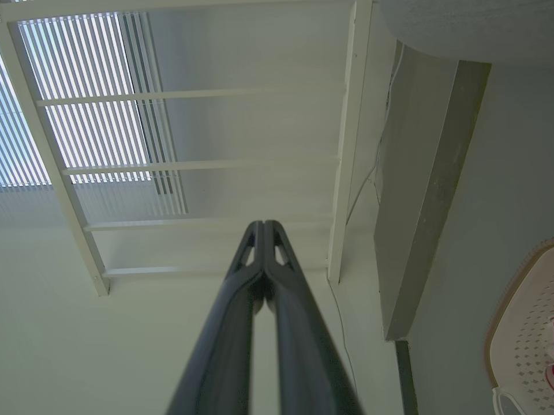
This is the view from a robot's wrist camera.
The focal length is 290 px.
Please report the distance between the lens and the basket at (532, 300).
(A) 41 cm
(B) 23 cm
A
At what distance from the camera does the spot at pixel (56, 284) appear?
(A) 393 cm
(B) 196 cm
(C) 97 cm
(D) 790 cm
C
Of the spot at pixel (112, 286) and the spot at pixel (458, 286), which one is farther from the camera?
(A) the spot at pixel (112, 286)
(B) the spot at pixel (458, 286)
A
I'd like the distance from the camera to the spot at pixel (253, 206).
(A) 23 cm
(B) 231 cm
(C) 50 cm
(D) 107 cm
D
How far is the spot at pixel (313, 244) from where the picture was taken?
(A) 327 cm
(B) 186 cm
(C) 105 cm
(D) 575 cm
C
